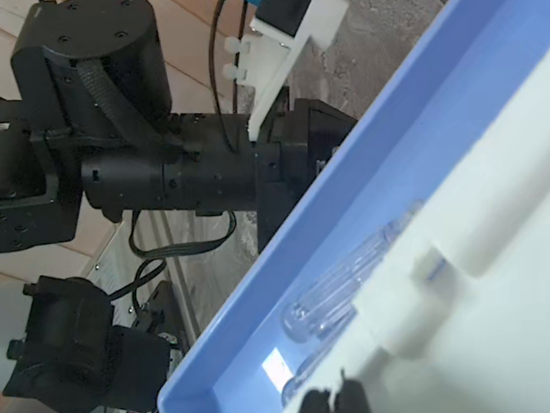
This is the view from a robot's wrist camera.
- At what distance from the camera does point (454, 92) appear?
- 204 mm
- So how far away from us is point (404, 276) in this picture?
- 93 mm
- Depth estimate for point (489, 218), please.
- 86 mm
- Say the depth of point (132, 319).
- 655 mm
